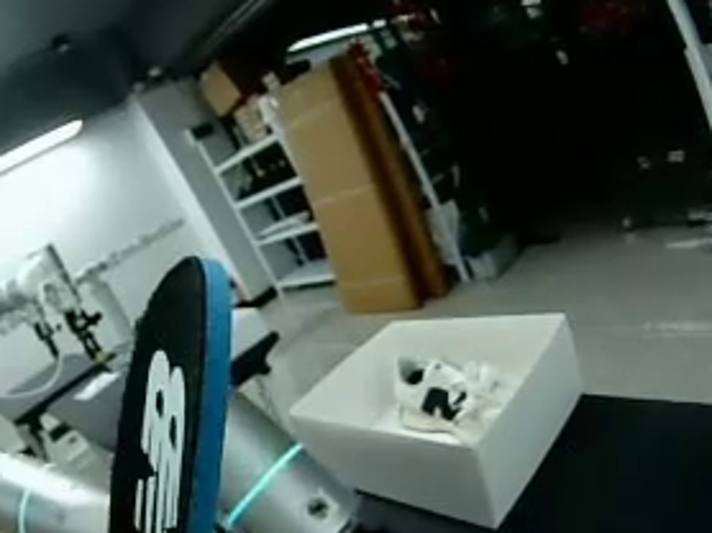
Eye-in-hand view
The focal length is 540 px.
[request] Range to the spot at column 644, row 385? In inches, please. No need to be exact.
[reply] 77 in
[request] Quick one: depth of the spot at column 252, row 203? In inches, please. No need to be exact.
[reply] 203 in
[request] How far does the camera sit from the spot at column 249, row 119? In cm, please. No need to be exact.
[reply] 486 cm
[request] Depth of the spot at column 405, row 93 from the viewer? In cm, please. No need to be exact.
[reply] 351 cm
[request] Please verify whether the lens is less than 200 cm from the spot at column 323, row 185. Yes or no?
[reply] no
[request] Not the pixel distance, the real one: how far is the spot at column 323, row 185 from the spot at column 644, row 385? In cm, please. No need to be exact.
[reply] 259 cm
